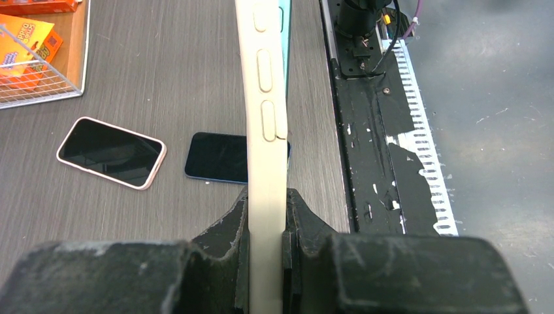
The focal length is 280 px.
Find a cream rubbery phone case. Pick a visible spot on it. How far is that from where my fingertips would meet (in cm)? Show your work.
Where the fingertips would meet: pixel (270, 192), depth: about 14.9 cm
Cream rubbery phone case: pixel (259, 23), depth: about 7.8 cm
Forward = object depth - fingertip depth = 7.8 - 14.9 = -7.1 cm
Right of the fingertips: about -0.2 cm
Down from the fingertips: about -5.6 cm
Total distance = sqrt(forward^2 + right^2 + down^2) = sqrt((-7.1)^2 + (-0.2)^2 + (-5.6)^2) = 9.0 cm
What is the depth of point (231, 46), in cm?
48.3
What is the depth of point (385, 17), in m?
0.488
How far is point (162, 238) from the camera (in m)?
0.373
